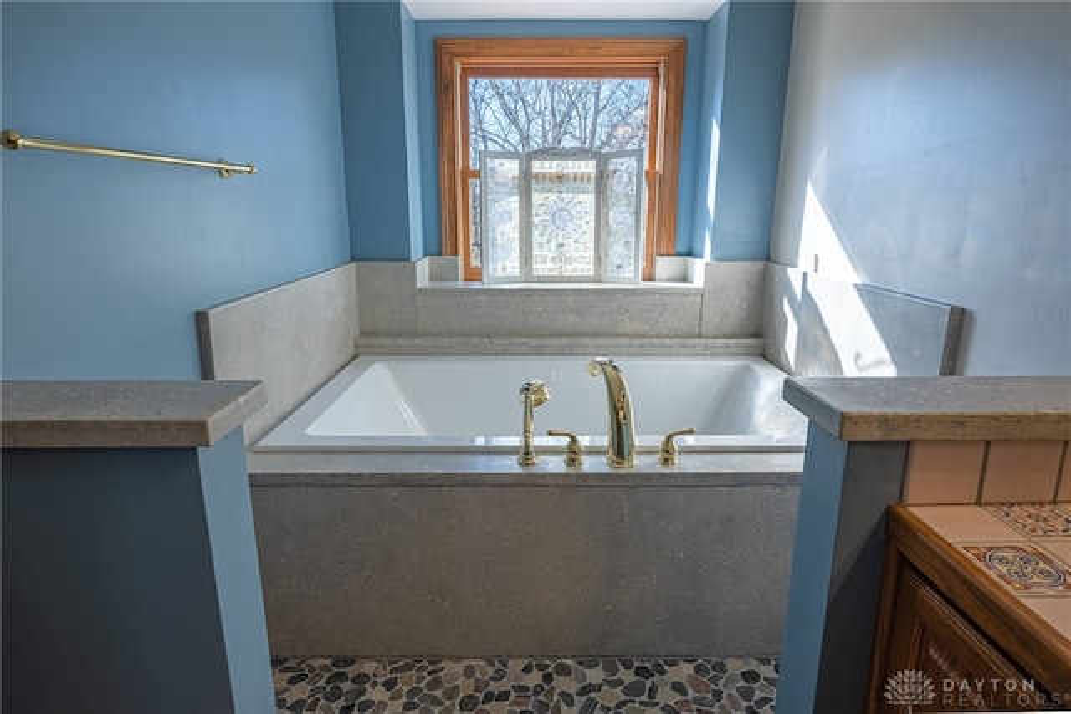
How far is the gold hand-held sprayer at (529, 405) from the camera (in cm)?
155.8
